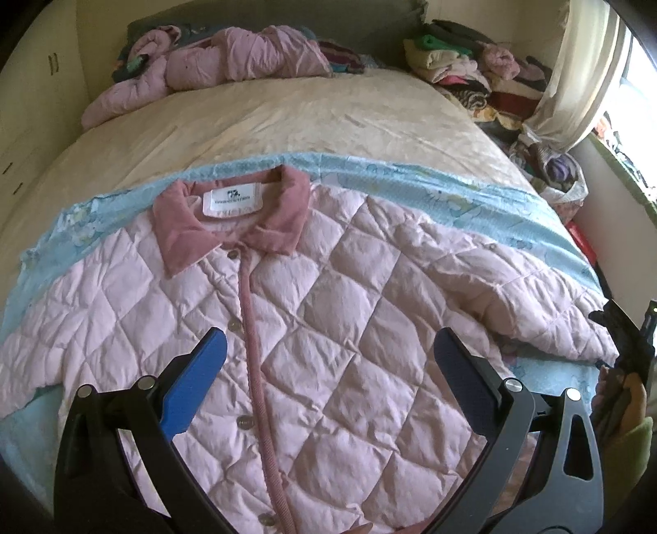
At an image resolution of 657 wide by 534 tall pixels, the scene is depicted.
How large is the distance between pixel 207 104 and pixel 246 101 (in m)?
0.156

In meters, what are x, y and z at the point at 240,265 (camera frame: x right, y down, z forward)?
(-0.104, 0.004, 0.284)

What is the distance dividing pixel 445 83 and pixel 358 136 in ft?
3.379

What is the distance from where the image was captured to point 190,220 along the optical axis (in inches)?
11.70

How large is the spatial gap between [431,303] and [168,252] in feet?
1.061

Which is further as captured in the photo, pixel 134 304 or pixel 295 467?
pixel 134 304

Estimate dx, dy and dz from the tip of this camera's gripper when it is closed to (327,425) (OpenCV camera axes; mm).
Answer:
(-1, 107, 55)

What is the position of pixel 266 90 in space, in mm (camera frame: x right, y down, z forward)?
(-232, -640, 773)

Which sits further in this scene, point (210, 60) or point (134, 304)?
point (210, 60)

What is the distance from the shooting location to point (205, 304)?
0.819ft

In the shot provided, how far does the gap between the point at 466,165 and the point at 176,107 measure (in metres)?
1.027

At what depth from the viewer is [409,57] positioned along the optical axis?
3.899ft

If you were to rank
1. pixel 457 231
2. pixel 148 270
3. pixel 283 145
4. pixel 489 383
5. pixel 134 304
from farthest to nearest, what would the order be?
pixel 283 145 > pixel 457 231 > pixel 148 270 > pixel 134 304 > pixel 489 383

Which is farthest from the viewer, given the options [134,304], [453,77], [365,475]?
[453,77]

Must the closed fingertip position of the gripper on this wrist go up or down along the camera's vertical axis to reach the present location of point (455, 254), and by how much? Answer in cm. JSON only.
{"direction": "up", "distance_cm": 4.3}

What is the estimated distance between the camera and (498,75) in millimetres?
908

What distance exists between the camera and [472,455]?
15.5cm

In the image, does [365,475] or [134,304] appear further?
[134,304]

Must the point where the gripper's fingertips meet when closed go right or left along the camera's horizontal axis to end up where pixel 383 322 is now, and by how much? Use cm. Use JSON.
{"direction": "right", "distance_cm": 5.7}

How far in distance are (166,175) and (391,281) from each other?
0.480 metres

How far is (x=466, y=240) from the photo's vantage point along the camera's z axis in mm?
312

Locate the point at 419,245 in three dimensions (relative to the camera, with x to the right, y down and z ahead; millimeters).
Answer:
(114, -20, 302)

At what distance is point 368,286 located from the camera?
0.915 feet

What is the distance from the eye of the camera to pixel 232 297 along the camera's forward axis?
0.850 ft

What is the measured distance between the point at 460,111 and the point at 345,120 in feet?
1.947

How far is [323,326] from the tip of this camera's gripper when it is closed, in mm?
124

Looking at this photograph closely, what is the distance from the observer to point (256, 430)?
178 millimetres
